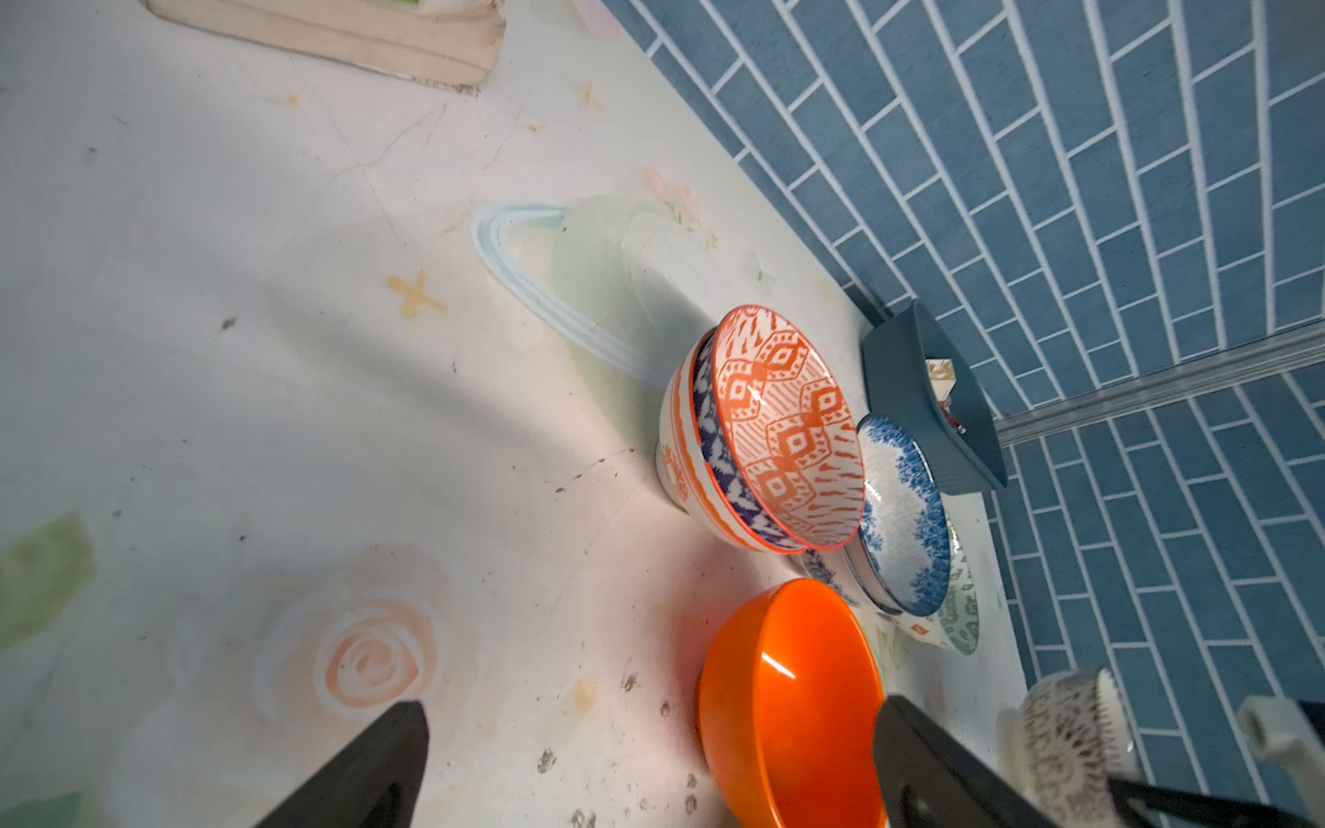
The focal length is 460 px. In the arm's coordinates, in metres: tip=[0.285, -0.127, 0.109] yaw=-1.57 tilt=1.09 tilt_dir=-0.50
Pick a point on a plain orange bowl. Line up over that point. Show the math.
Plain orange bowl: at (789, 679)
Where the gripper would land: (454, 690)
Gap right in the picture ≈ 0.180 m
Gap up in the picture ≈ 0.000 m
Picture right, in the arm's axes = (cos(yaw), sin(yaw)) = (cos(-1.57), sin(-1.57)) = (0.001, -1.000)
Picture up, in the arm's axes = (-sin(yaw), cos(yaw)) = (1.000, 0.001)
Move = gap right · picture right + gap up · picture up = 0.180 · (0.001, -1.000) + 0.000 · (1.000, 0.001) = (0.000, -0.180) m
Goal = tip + move = (0.285, -0.127) + (0.000, -0.180) = (0.285, -0.307) m
Distance to move = √(0.000² + (-0.180)²) = 0.180 m
Lined up to begin with (within 0.02 m)? 0.180 ≥ 0.02, so no
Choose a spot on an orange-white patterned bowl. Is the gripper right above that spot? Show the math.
Orange-white patterned bowl: at (784, 415)
Where the gripper would land: (454, 690)
Gap right in the picture ≈ 0.155 m
Gap up in the picture ≈ 0.134 m
Picture right, in the arm's axes = (cos(yaw), sin(yaw)) = (cos(-1.57), sin(-1.57)) = (0.001, -1.000)
Picture up, in the arm's axes = (-sin(yaw), cos(yaw)) = (1.000, 0.001)
Move = gap right · picture right + gap up · picture up = 0.155 · (0.001, -1.000) + 0.134 · (1.000, 0.001) = (0.134, -0.155) m
Goal = tip + move = (0.285, -0.127) + (0.134, -0.155) = (0.419, -0.282) m
Distance to move = √(0.134² + (-0.155)²) = 0.205 m
Lined up (within 0.02 m)? 0.205 ≥ 0.02, so no
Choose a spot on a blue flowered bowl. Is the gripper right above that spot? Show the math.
Blue flowered bowl: at (904, 521)
Where the gripper would land: (454, 690)
Gap right in the picture ≈ 0.270 m
Gap up in the picture ≈ 0.091 m
Picture right, in the arm's axes = (cos(yaw), sin(yaw)) = (cos(-1.57), sin(-1.57)) = (0.001, -1.000)
Picture up, in the arm's axes = (-sin(yaw), cos(yaw)) = (1.000, 0.001)
Move = gap right · picture right + gap up · picture up = 0.270 · (0.001, -1.000) + 0.091 · (1.000, 0.001) = (0.091, -0.270) m
Goal = tip + move = (0.285, -0.127) + (0.091, -0.270) = (0.376, -0.397) m
Distance to move = √(0.091² + (-0.270)²) = 0.285 m
Lined up (within 0.02 m)? 0.285 ≥ 0.02, so no
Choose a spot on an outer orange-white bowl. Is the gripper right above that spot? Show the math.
Outer orange-white bowl: at (687, 478)
Where the gripper would land: (454, 690)
Gap right in the picture ≈ 0.076 m
Gap up in the picture ≈ 0.080 m
Picture right, in the arm's axes = (cos(yaw), sin(yaw)) = (cos(-1.57), sin(-1.57)) = (0.001, -1.000)
Picture up, in the arm's axes = (-sin(yaw), cos(yaw)) = (1.000, 0.001)
Move = gap right · picture right + gap up · picture up = 0.076 · (0.001, -1.000) + 0.080 · (1.000, 0.001) = (0.080, -0.076) m
Goal = tip + move = (0.285, -0.127) + (0.080, -0.076) = (0.365, -0.203) m
Distance to move = √(0.080² + (-0.076)²) = 0.110 m
Lined up (within 0.02 m)? 0.110 ≥ 0.02, so no
